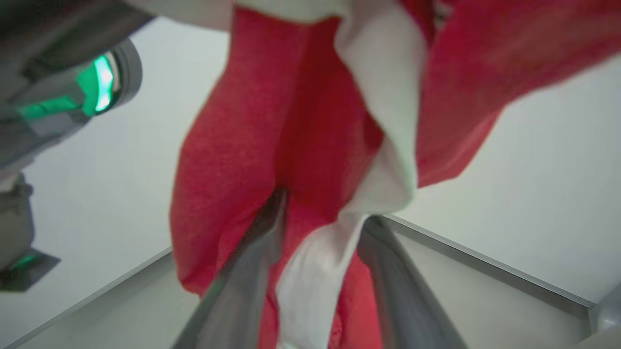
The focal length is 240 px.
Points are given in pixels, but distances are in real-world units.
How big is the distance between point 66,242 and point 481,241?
0.934 m

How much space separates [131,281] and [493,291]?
3.077 feet

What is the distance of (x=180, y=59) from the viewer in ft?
1.491

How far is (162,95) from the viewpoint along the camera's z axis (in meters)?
0.455

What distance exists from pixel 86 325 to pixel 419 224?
857 millimetres

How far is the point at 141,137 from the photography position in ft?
1.498

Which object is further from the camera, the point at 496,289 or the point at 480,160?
the point at 496,289

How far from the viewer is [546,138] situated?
0.463 metres

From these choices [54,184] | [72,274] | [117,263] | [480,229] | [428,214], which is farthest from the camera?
[428,214]

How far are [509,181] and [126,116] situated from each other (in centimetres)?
80.7

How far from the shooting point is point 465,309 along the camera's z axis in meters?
0.616

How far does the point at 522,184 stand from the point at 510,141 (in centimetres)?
10.4

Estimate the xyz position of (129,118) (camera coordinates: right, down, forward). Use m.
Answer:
(-0.331, -0.133, 0.432)

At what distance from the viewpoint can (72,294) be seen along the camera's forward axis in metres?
0.444

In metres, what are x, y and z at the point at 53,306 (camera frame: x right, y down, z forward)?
(-0.482, 0.219, 0.418)

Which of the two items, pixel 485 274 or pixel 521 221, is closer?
pixel 521 221

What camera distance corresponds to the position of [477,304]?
62.4cm

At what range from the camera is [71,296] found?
0.444 m

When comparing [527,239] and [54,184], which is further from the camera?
[527,239]

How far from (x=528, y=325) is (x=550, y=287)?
109 mm

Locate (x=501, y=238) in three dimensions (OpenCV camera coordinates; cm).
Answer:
(49.2, 12.3, 59.9)

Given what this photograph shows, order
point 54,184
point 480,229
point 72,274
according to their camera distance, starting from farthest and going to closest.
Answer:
point 480,229 → point 72,274 → point 54,184

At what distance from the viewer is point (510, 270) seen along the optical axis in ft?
2.021
